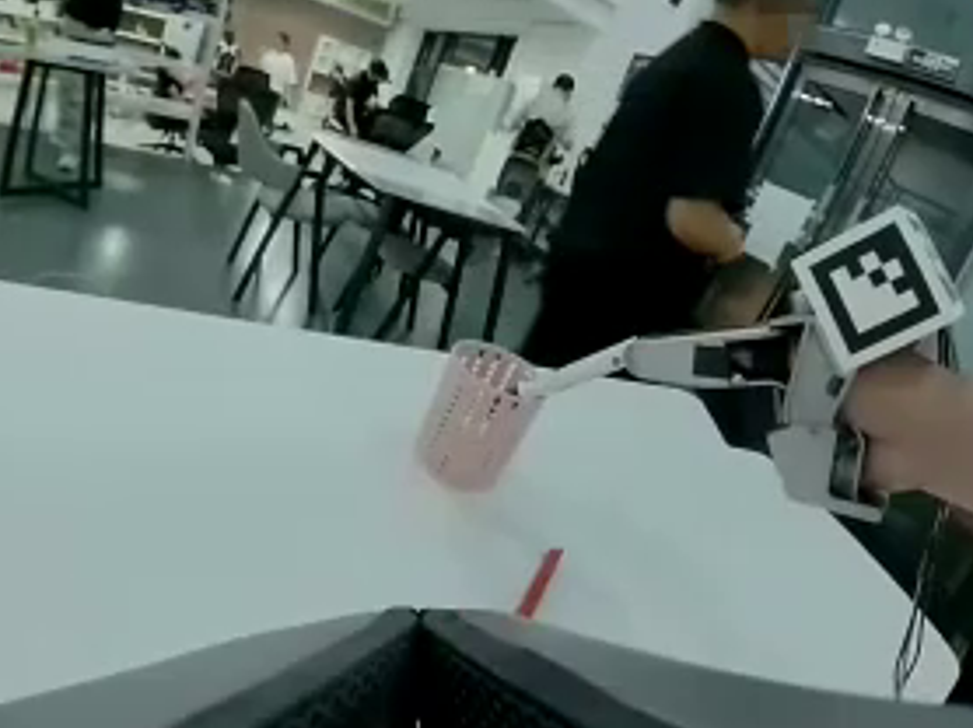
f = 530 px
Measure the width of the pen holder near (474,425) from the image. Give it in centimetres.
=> 7.9 cm
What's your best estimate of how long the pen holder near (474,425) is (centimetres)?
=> 12.8 cm
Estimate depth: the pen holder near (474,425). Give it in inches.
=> 16.6 in
